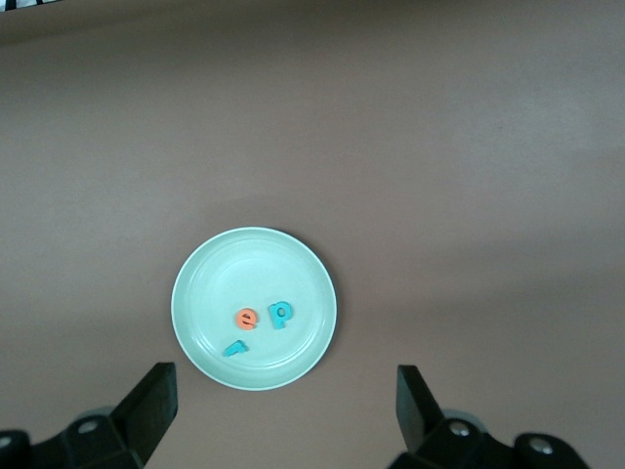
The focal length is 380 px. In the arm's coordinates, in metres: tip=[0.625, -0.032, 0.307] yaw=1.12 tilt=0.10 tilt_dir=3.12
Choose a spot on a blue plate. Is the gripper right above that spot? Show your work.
Blue plate: at (257, 269)
Spot straight below the gripper: (314, 278)
Offset right in the picture: about -0.071 m
Offset up in the picture: about 0.010 m
Picture right, in the arm's axes = (cos(yaw), sin(yaw)) = (cos(1.12), sin(1.12)) = (0.436, 0.900)
Picture up, in the arm's axes = (-sin(yaw), cos(yaw)) = (-0.900, 0.436)
Move = offset right * picture right + offset up * picture up = -0.071 * (0.436, 0.900) + 0.010 * (-0.900, 0.436) = (-0.040, -0.060) m
Target = tip + move = (0.625, -0.032) + (-0.040, -0.060) = (0.585, -0.092) m
Distance to move = sqrt((-0.040)^2 + (-0.060)^2) = 0.072 m
Lined up (within 0.02 m)? 0.072 >= 0.02, so no
